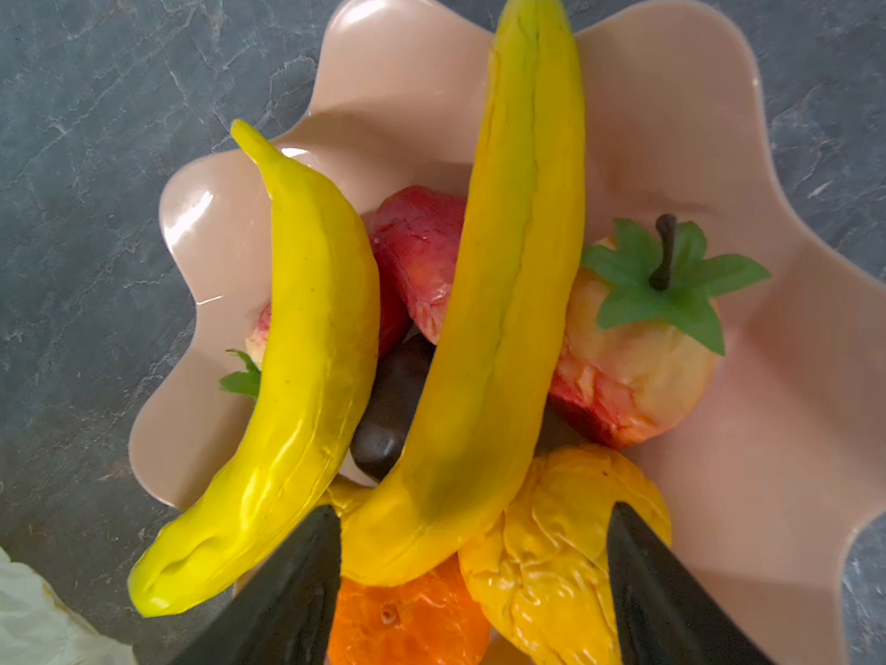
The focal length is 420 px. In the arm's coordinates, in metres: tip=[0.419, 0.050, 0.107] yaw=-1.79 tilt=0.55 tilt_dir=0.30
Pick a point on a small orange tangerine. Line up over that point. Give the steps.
Small orange tangerine: at (403, 624)
Going straight down, the gripper lands at: (494, 506)
Error right in the image ≈ -0.035 m
Error up in the image ≈ -0.049 m
Image right, in the arm's axes = (cos(yaw), sin(yaw)) = (cos(-1.79), sin(-1.79)) = (-0.217, -0.976)
Image up, in the arm's axes = (-sin(yaw), cos(yaw)) = (0.976, -0.217)
Move = error right × image right + error up × image up = -0.035 × (-0.217, -0.976) + (-0.049) × (0.976, -0.217) = (-0.040, 0.045) m
Goal = tip + move = (0.419, 0.050) + (-0.040, 0.045) = (0.379, 0.095) m
Distance to move = √((-0.040)² + 0.045²) = 0.060 m
Lined up before the move (within 0.02 m)? 0.060 ≥ 0.02, so no
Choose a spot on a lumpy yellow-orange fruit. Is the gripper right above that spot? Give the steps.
Lumpy yellow-orange fruit: at (558, 554)
Going straight down, the gripper lands at: (494, 506)
Error right in the image ≈ 0.015 m
Error up in the image ≈ -0.013 m
Image right, in the arm's axes = (cos(yaw), sin(yaw)) = (cos(-1.79), sin(-1.79)) = (-0.217, -0.976)
Image up, in the arm's axes = (-sin(yaw), cos(yaw)) = (0.976, -0.217)
Move = error right × image right + error up × image up = 0.015 × (-0.217, -0.976) + (-0.013) × (0.976, -0.217) = (-0.016, -0.012) m
Goal = tip + move = (0.419, 0.050) + (-0.016, -0.012) = (0.403, 0.038) m
Distance to move = √((-0.016)² + (-0.012)²) = 0.02000 m
Lined up (within 0.02 m)? 0.02000 ≥ 0.02, so no
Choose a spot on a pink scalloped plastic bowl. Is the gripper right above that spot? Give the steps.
Pink scalloped plastic bowl: at (854, 392)
Going straight down, the gripper lands at: (494, 506)
Error right in the image ≈ 0.089 m
Error up in the image ≈ 0.029 m
Image right, in the arm's axes = (cos(yaw), sin(yaw)) = (cos(-1.79), sin(-1.79)) = (-0.217, -0.976)
Image up, in the arm's axes = (-sin(yaw), cos(yaw)) = (0.976, -0.217)
Move = error right × image right + error up × image up = 0.089 × (-0.217, -0.976) + 0.029 × (0.976, -0.217) = (0.009, -0.093) m
Goal = tip + move = (0.419, 0.050) + (0.009, -0.093) = (0.428, -0.043) m
Distance to move = √(0.009² + (-0.093)²) = 0.093 m
Lined up (within 0.02 m)? 0.093 ≥ 0.02, so no
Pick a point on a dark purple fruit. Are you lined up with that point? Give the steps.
Dark purple fruit: at (390, 411)
Going straight down, the gripper lands at: (494, 506)
Error right in the image ≈ -0.044 m
Error up in the image ≈ 0.015 m
Image right, in the arm's axes = (cos(yaw), sin(yaw)) = (cos(-1.79), sin(-1.79)) = (-0.217, -0.976)
Image up, in the arm's axes = (-sin(yaw), cos(yaw)) = (0.976, -0.217)
Move = error right × image right + error up × image up = -0.044 × (-0.217, -0.976) + 0.015 × (0.976, -0.217) = (0.024, 0.040) m
Goal = tip + move = (0.419, 0.050) + (0.024, 0.040) = (0.443, 0.090) m
Distance to move = √(0.024² + 0.040²) = 0.047 m
Lined up (within 0.02 m)? 0.047 ≥ 0.02, so no
